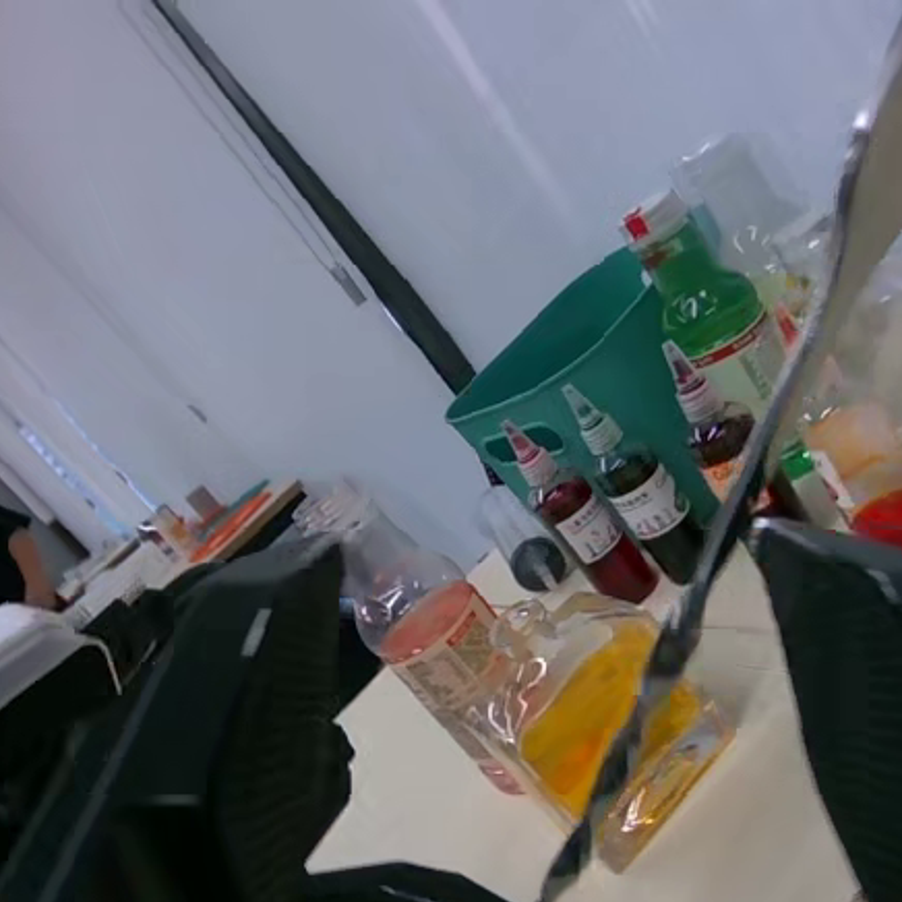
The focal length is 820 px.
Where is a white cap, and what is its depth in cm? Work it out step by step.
Pixel: (603, 435)
Opposite edges: (568, 385), (612, 450)
Span in the image = sqrt((612 - 568)^2 + (450 - 385)^2) = 78 px
Actual span ≈ 4.6 cm
Distance = focal length * actual span / span in the image = 820 * 4.6 / 78 = 48.4 cm
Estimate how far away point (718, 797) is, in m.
0.355
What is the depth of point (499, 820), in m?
0.428
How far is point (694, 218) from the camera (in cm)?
48.7
